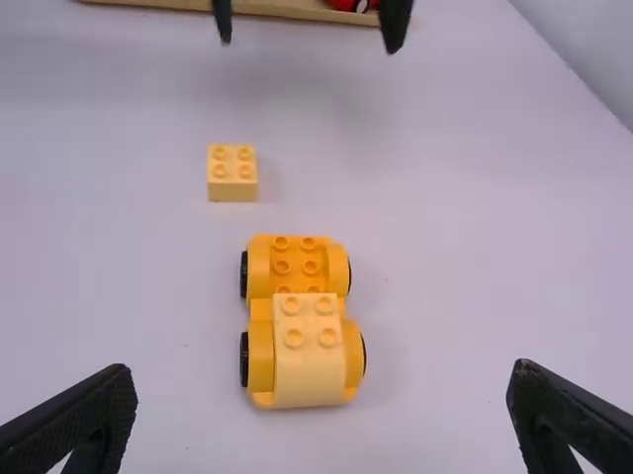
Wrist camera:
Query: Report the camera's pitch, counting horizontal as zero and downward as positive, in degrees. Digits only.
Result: 53
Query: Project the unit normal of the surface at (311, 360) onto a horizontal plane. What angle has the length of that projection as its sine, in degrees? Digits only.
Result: 23
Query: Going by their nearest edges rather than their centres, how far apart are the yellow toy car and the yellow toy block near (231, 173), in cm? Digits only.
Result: 4.4
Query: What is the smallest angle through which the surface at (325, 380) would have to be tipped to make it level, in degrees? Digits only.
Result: 50
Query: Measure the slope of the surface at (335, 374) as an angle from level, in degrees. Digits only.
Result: 45
